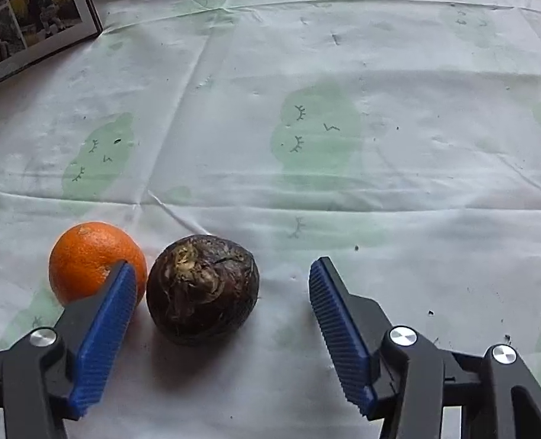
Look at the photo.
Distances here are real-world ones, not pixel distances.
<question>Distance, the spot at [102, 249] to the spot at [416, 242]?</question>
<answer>4.7 inches</answer>
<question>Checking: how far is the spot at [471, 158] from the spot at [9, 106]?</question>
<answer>13.7 inches</answer>
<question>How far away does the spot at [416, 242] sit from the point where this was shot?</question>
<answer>5.4 inches</answer>
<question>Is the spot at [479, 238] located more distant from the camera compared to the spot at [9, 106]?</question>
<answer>No</answer>
